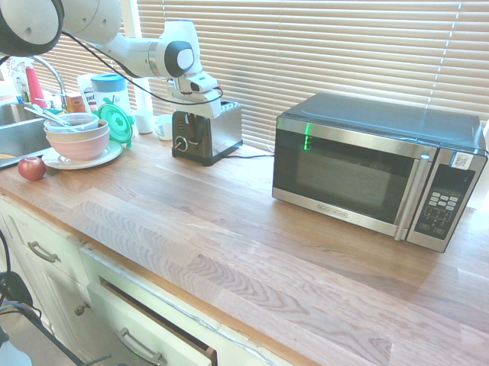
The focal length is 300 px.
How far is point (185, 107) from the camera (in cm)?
91.8
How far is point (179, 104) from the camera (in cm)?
92.7
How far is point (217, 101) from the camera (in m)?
0.84
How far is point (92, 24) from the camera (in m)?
0.51
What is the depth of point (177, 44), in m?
0.71
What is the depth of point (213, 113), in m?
0.85
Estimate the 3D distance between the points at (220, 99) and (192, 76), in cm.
9.5
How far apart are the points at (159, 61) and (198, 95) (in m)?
0.15
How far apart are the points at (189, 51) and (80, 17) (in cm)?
29.5
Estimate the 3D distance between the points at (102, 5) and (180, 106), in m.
0.43
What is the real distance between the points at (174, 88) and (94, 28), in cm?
39.3
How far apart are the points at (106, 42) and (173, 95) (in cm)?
36.7
